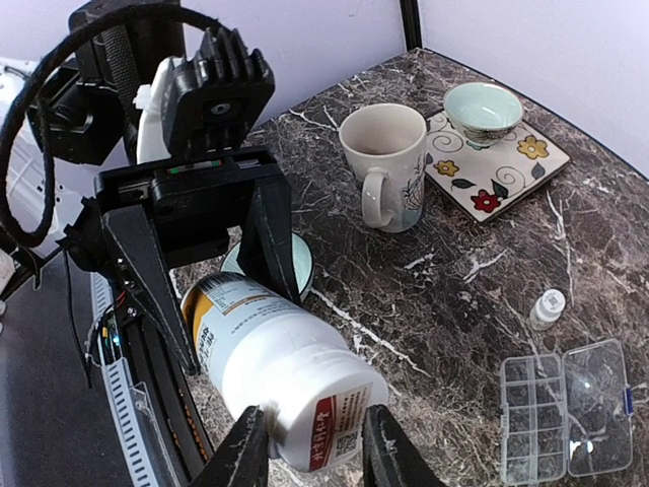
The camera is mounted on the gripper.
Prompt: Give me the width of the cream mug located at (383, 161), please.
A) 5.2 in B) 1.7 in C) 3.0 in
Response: C)

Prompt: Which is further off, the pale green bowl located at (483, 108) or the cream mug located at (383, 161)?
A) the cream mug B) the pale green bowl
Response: B)

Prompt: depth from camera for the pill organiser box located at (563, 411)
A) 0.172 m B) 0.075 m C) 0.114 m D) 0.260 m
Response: D)

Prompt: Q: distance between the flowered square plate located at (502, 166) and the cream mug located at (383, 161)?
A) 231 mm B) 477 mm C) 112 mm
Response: A)

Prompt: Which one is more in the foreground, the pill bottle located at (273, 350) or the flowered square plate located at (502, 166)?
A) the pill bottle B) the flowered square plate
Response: A)

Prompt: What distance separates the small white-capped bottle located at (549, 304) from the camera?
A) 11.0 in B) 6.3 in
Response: A)

